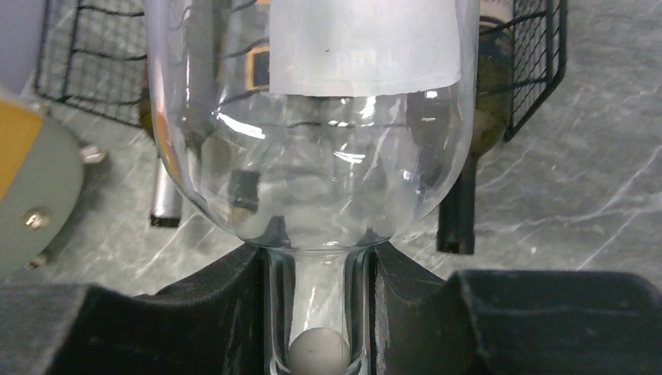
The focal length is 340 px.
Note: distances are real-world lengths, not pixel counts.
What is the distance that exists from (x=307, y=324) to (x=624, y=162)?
321 millimetres

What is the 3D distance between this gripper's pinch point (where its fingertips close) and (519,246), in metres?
0.228

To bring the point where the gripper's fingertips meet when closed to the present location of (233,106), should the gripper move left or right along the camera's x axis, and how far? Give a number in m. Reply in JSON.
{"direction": "left", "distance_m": 0.020}

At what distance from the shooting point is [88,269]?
41.6cm

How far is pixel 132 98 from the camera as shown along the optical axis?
16.79 inches

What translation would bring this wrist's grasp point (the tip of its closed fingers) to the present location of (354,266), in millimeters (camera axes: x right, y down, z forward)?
(11, 5, -48)

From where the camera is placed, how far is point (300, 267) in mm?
98

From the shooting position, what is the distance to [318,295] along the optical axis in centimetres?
9.9

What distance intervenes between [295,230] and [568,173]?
29.9 centimetres

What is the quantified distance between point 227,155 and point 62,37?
1.858 feet

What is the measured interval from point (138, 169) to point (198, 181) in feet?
1.263

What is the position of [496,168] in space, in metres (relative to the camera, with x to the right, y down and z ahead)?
(0.147, -0.016, 0.311)

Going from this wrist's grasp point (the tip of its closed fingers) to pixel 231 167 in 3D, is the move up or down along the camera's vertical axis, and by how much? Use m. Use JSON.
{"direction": "up", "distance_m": 0.023}

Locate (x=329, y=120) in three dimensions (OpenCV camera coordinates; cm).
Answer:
(-0.2, -1.6, 8.1)

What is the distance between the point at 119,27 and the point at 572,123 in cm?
54.2

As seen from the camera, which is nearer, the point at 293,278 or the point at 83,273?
the point at 293,278

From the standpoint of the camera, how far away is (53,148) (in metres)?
0.350

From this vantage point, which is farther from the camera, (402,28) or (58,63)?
(58,63)

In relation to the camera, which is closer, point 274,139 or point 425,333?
point 425,333

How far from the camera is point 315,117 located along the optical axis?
0.081 m

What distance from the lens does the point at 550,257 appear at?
0.960 feet

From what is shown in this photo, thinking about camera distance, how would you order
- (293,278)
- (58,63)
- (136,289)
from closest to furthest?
(293,278) → (136,289) → (58,63)

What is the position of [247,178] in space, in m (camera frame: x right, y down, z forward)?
(-0.023, -0.002, 0.086)

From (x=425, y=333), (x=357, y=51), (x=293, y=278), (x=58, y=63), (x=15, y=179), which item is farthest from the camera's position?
(x=58, y=63)

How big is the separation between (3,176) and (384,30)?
16.26 inches

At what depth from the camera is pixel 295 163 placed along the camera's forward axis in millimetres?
83

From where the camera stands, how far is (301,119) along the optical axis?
8.1 cm
